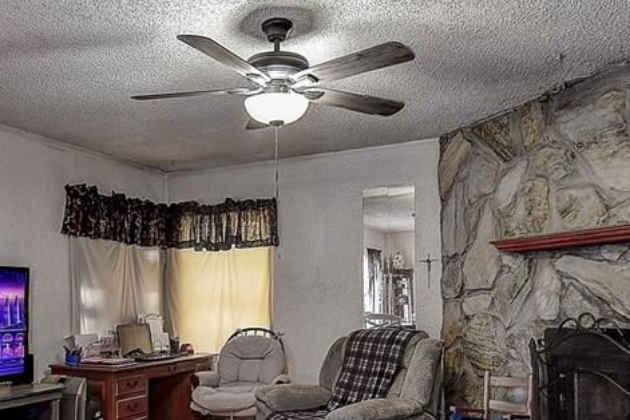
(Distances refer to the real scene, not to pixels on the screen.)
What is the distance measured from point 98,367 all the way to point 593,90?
351 centimetres

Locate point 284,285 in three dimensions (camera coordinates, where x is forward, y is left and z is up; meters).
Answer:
(5.39, 0.28, -0.66)

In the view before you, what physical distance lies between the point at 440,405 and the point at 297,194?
2.10 meters

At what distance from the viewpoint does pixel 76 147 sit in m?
4.85

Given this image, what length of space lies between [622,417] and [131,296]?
374 centimetres

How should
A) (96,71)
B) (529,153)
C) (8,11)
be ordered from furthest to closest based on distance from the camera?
(529,153) > (96,71) > (8,11)

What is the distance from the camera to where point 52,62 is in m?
3.22

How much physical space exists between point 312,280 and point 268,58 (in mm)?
2809

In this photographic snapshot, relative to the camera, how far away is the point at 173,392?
5024 mm

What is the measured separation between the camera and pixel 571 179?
3875 millimetres

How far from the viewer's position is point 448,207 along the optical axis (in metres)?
4.75

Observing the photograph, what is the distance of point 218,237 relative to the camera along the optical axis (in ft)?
18.2

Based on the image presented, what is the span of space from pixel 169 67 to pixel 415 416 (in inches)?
98.5

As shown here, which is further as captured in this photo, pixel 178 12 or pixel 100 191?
pixel 100 191

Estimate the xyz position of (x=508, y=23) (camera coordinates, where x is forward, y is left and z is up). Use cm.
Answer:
(303, -83, 79)

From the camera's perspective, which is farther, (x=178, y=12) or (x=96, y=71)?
(x=96, y=71)

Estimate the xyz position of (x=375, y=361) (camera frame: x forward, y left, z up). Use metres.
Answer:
(4.37, -0.41, -1.07)

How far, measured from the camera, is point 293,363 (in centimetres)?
529

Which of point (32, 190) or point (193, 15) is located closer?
point (193, 15)

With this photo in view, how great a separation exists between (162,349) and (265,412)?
1364mm

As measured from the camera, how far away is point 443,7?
2.84 m

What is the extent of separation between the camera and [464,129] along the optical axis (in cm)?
466

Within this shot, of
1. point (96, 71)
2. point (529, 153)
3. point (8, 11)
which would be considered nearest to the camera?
point (8, 11)
